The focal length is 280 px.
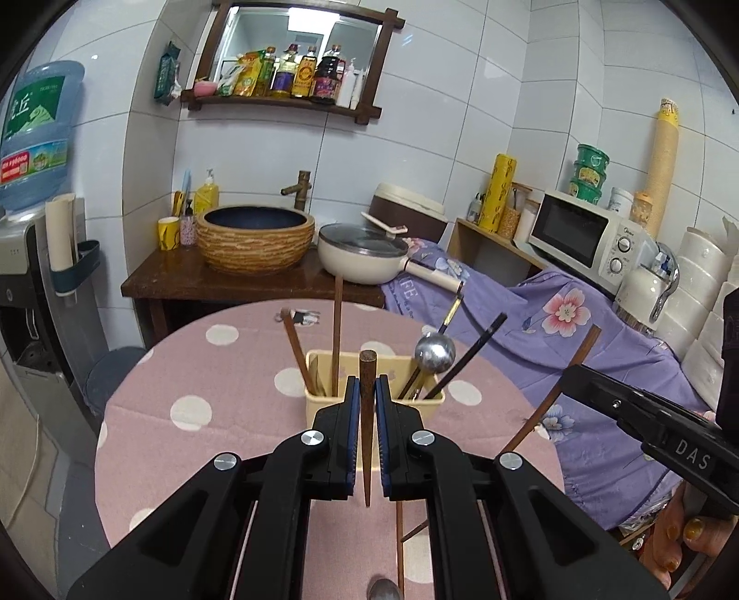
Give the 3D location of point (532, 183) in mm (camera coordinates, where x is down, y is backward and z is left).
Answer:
(-569, -1028, -735)

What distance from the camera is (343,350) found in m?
0.56

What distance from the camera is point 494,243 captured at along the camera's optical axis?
4.169ft

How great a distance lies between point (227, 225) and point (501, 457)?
40.20 inches

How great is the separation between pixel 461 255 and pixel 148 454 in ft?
4.71

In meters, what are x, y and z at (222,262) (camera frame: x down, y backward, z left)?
(-0.132, -0.696, 0.401)

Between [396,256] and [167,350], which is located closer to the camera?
[167,350]

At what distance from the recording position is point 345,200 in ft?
3.62

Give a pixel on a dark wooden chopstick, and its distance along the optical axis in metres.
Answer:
[367,406], 0.125 metres

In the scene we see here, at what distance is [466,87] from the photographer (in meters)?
0.94

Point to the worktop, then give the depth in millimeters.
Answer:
[194,369], 417 millimeters

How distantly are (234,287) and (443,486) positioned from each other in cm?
73.5

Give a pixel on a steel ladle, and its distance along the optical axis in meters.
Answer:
(434,353), 0.310 meters

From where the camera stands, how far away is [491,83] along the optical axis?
93.5 centimetres

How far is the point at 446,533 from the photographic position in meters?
0.04

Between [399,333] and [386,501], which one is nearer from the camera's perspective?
[386,501]

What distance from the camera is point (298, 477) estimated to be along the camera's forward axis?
0.06 metres

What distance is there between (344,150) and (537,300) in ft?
2.95

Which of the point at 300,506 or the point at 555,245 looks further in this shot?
the point at 555,245

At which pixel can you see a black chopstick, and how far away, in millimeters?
[471,356], 271 millimeters

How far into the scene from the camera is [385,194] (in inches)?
37.77

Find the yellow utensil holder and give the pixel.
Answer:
[314,407]
